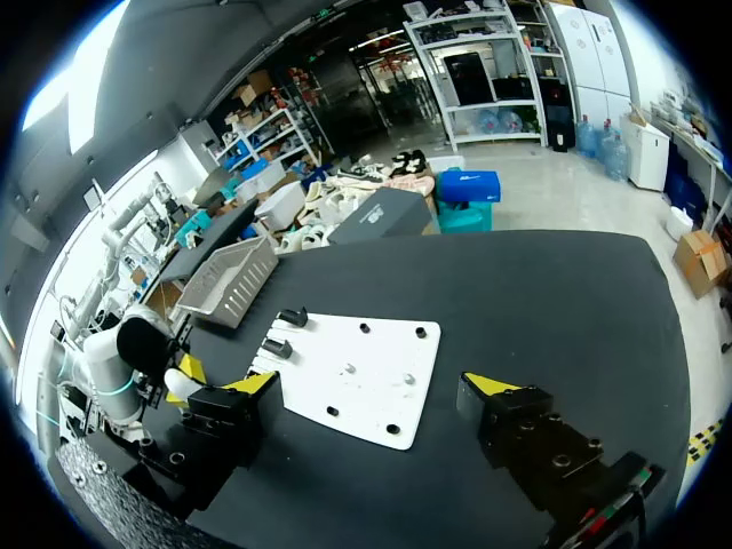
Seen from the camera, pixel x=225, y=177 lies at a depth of 3343 mm.
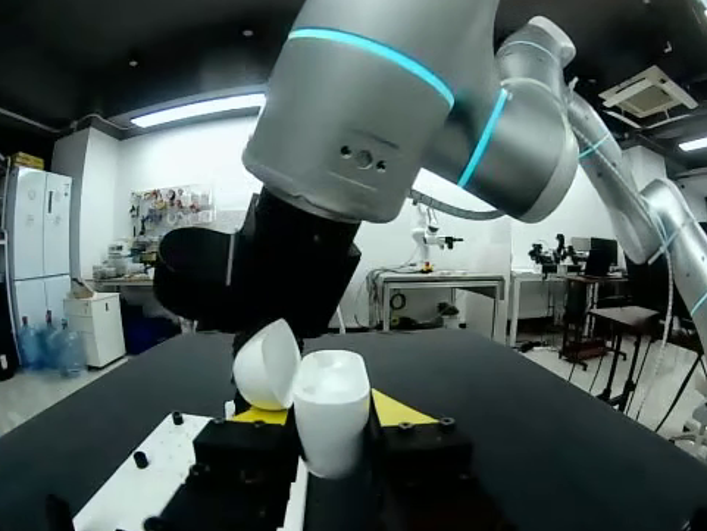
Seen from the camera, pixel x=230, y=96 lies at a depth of 2454 mm.
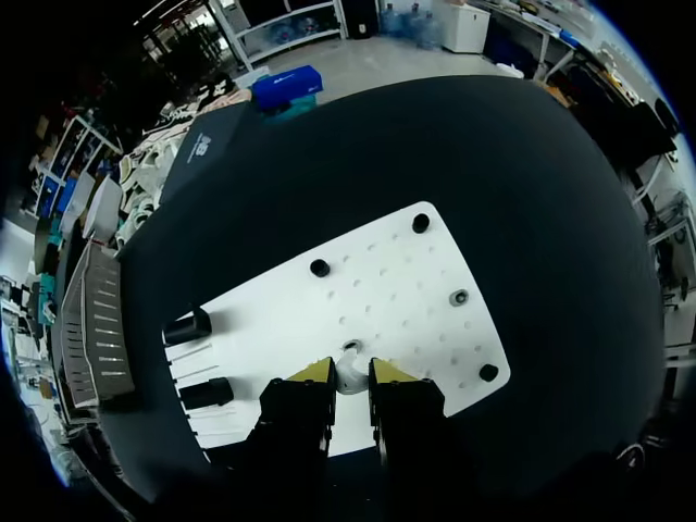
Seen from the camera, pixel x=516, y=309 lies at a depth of 147 mm.
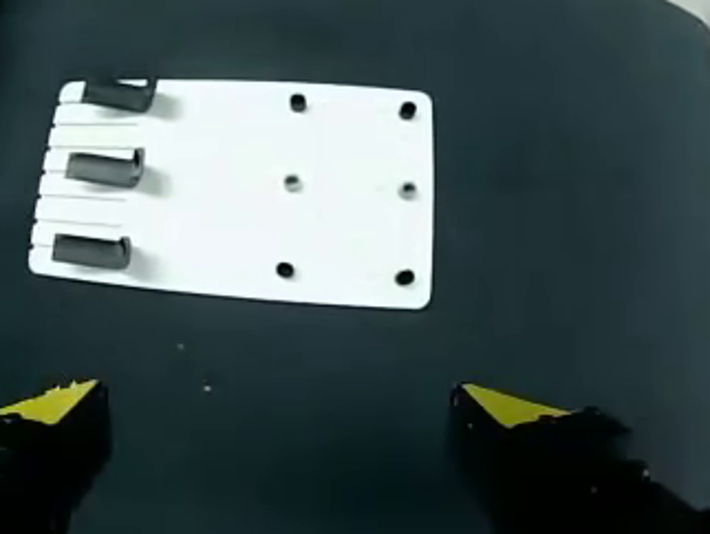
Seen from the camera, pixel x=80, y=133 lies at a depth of 306 mm.
